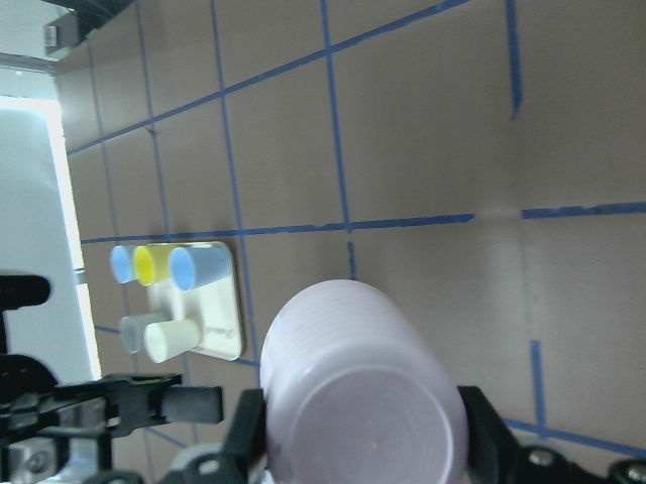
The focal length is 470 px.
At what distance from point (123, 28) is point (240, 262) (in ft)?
1.896

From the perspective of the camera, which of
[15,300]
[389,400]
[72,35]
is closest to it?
[389,400]

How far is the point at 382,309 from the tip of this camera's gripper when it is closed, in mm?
36

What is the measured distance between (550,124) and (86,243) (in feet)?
3.875

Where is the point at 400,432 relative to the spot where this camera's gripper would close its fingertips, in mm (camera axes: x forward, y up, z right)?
(-29, 5, 9)

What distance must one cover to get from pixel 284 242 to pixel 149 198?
0.413m

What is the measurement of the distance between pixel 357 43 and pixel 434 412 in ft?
1.845

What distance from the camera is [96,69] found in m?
1.084

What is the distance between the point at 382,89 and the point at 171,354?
2.074 feet

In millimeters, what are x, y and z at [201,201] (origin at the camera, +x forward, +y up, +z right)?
(880, 77, -232)

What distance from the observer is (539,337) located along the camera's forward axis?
0.501m

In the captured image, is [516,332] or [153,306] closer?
[516,332]

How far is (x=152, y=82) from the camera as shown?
933 mm

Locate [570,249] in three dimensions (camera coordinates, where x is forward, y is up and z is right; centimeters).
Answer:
(47.0, -0.8, 24.6)

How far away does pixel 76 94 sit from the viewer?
1175mm

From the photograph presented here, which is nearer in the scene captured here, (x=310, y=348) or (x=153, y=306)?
(x=310, y=348)

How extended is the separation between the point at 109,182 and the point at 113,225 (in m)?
0.104

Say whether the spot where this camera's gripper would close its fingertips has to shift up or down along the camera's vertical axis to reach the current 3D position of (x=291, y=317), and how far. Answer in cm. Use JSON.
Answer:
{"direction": "up", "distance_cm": 2.9}

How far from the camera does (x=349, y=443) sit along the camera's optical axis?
130 mm

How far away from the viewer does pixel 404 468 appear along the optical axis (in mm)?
132

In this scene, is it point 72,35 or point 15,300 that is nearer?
point 15,300

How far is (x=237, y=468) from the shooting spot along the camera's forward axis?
0.371 ft

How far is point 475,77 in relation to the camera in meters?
0.509

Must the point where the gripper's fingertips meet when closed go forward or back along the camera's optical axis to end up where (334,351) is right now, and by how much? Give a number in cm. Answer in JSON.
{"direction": "back", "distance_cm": 2.9}

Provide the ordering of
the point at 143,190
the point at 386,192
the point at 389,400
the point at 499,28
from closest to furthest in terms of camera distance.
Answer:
the point at 389,400, the point at 499,28, the point at 386,192, the point at 143,190

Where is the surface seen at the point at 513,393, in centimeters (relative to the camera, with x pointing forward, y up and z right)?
(52.9, -17.1, 21.2)

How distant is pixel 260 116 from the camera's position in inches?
29.20
